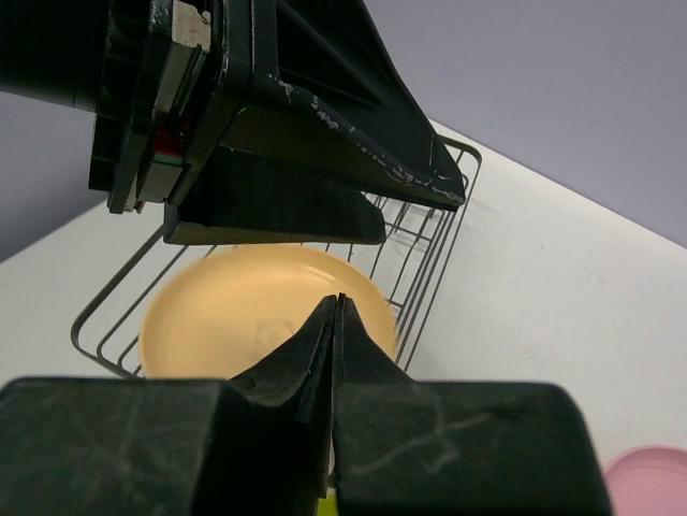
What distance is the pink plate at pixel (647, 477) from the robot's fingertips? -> Around 42.8 cm to the pink plate at pixel (647, 477).
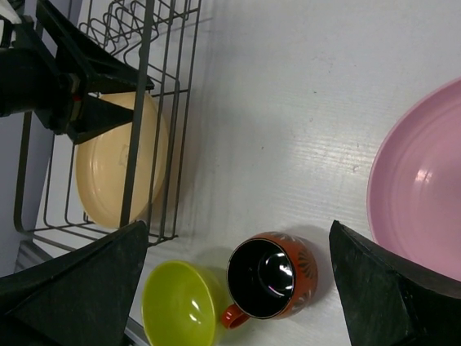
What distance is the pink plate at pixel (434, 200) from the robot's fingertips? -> Around 19.8 cm to the pink plate at pixel (434, 200).
